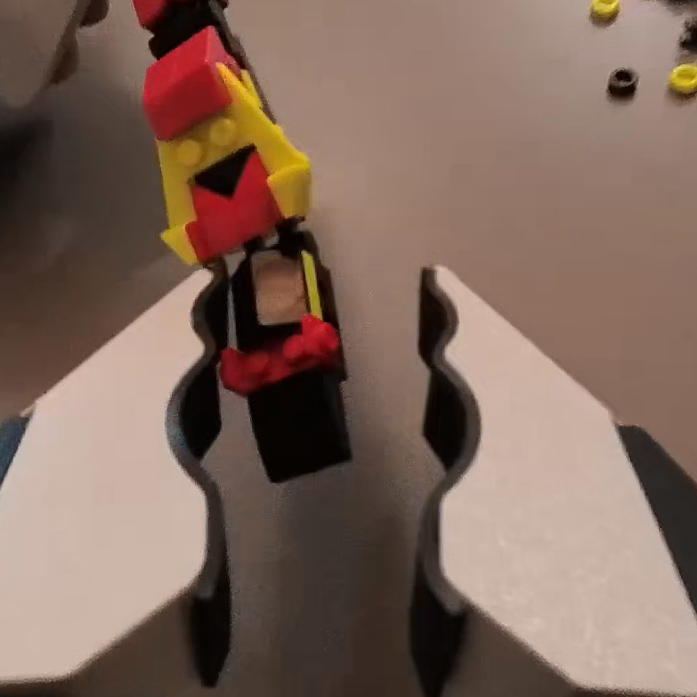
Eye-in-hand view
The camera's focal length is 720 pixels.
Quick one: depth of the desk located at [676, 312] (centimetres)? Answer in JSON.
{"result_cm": 17.4}
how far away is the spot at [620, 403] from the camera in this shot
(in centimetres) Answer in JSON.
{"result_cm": 16.7}
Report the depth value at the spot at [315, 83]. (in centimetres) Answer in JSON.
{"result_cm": 22.8}
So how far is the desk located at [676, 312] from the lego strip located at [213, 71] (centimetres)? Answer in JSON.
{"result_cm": 12.0}
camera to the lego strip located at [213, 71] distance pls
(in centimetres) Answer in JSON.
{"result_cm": 12.7}
